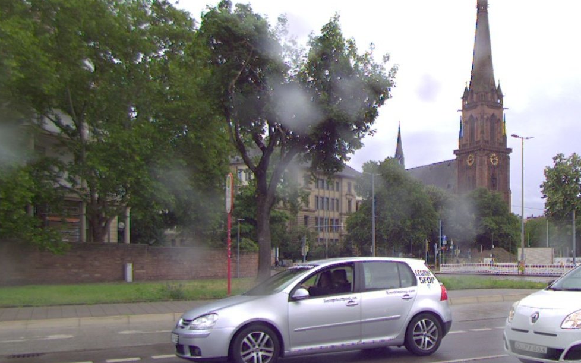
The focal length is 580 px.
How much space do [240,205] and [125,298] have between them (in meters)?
47.3

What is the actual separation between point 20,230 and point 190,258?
1409cm

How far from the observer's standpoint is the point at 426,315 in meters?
8.38

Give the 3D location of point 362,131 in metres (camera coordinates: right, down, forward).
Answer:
(2.73, -1.81, 22.23)

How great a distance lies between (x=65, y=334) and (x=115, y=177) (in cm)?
2194

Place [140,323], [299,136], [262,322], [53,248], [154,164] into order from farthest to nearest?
[154,164]
[53,248]
[299,136]
[140,323]
[262,322]

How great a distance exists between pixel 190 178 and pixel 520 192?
95.7 feet

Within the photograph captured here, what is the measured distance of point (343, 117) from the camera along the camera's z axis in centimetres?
2156

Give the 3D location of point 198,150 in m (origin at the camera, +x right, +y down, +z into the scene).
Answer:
(-5.40, -1.72, 37.10)

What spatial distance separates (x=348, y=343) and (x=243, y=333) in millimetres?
1453

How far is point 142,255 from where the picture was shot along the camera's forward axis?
40.3 metres

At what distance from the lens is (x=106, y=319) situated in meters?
13.7

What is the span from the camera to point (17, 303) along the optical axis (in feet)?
50.7

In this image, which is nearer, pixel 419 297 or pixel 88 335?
pixel 419 297

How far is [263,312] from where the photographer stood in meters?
7.64

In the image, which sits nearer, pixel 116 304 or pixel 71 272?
pixel 116 304

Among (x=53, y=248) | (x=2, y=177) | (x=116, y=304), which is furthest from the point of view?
(x=53, y=248)

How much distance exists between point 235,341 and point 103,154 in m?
27.6

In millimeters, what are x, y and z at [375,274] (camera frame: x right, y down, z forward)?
(1300, 1352, 8803)

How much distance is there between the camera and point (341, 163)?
2467 centimetres

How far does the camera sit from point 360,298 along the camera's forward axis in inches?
317

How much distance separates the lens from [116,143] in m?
32.6

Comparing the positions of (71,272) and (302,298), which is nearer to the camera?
(302,298)
